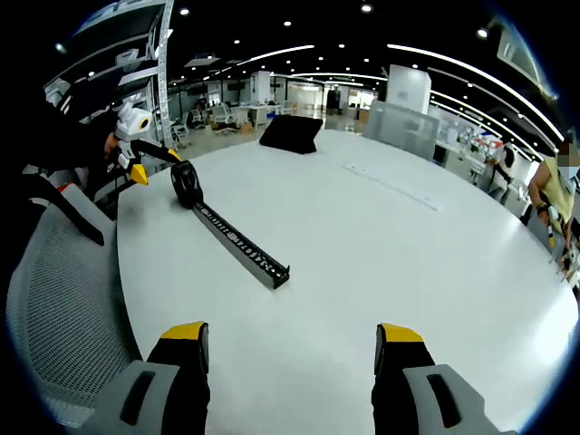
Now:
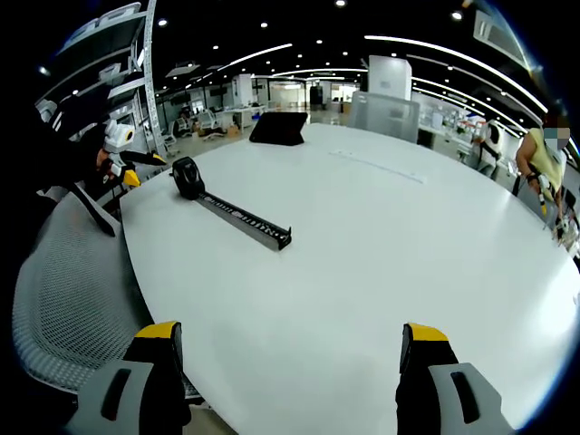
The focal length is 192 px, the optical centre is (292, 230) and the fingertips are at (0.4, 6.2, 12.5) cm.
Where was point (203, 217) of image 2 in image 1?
[198, 232]
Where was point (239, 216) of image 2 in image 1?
[234, 239]
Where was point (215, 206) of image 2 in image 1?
[210, 222]
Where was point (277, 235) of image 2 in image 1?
[274, 271]
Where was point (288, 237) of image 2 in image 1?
[285, 276]
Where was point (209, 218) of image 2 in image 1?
[204, 236]
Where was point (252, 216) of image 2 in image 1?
[248, 242]
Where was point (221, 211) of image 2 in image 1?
[216, 230]
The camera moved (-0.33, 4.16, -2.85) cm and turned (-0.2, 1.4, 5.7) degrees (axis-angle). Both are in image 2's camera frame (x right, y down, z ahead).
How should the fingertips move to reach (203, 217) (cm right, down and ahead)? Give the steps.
In image 1: (198, 232)
Lens distortion: too large to triangulate
Estimated depth ≈ 30.9 cm
Right of the camera ≈ -15.5 cm
Down from the camera ≈ -2.3 cm
Offset = (right, down, depth) - fingertips = (-15.5, -2.3, 30.9) - (0.4, 6.2, 12.5) = (-15.9, -8.5, 18.4) cm
Would closing now pinch that exact spot? no
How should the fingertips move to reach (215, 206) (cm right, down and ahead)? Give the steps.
In image 1: (210, 222)
Lens distortion: too large to triangulate
Estimated depth ≈ 31.8 cm
Right of the camera ≈ -13.6 cm
Down from the camera ≈ -4.3 cm
Offset = (right, down, depth) - fingertips = (-13.6, -4.3, 31.8) - (0.4, 6.2, 12.5) = (-14.0, -10.5, 19.3) cm
Would closing now pinch that exact spot? no
